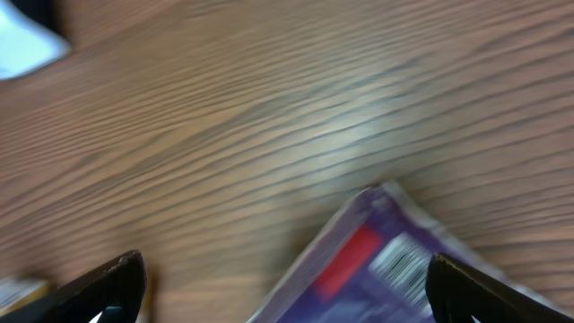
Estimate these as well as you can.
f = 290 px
**Question:** Is the purple packet outside the sphere of radius 2 inches centered on the gripper fingertips?
**Answer:** Yes.

**Question:** Relative to the barcode, is the gripper on the right or the left in this photo?
**Answer:** left

**Question:** Hey, if I nudge the gripper 2 inches forward, are the fingertips going to end up short of the barcode?
**Answer:** Yes.

